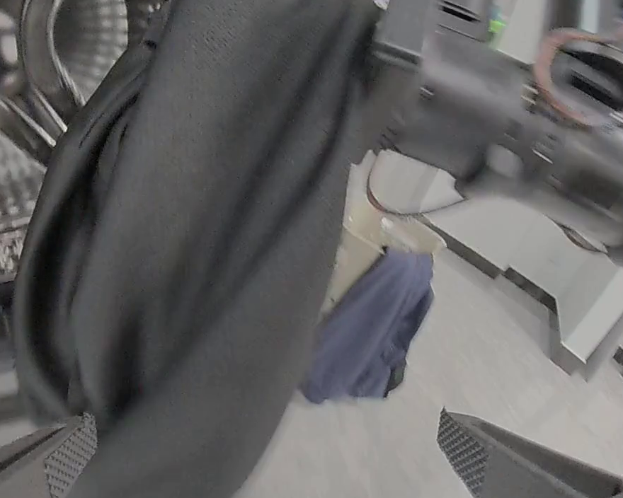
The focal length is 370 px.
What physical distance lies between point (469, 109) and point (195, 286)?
0.114m

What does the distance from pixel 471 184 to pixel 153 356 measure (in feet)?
0.465

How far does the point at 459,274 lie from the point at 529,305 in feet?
1.965

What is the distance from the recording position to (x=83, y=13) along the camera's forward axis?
341mm

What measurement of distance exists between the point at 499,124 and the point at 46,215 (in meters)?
0.173

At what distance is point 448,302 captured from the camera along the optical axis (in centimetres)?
160.3

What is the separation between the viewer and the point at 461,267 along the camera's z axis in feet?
7.284

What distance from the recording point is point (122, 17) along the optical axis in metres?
0.386

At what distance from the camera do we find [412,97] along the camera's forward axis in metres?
0.122

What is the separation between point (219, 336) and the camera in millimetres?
116

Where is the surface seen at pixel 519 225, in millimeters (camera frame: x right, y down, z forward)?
(1286, -136, 2130)

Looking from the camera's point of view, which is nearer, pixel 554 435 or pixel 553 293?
pixel 554 435

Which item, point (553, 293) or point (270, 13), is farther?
point (553, 293)

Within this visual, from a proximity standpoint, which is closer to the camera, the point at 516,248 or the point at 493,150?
the point at 493,150

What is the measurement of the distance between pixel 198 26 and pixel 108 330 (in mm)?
106

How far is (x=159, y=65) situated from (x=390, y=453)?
798mm

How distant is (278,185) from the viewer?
0.112m

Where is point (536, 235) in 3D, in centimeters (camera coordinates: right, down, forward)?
(144.7, -7.3, 218.9)

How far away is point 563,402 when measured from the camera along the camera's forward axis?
1273 millimetres

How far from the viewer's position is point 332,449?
650 millimetres

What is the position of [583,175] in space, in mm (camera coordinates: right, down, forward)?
(106, -27, 125)

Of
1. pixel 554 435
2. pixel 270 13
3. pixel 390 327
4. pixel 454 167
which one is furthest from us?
pixel 554 435

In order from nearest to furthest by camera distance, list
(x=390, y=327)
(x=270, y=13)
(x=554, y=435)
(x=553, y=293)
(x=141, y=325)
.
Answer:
(x=270, y=13)
(x=141, y=325)
(x=390, y=327)
(x=554, y=435)
(x=553, y=293)
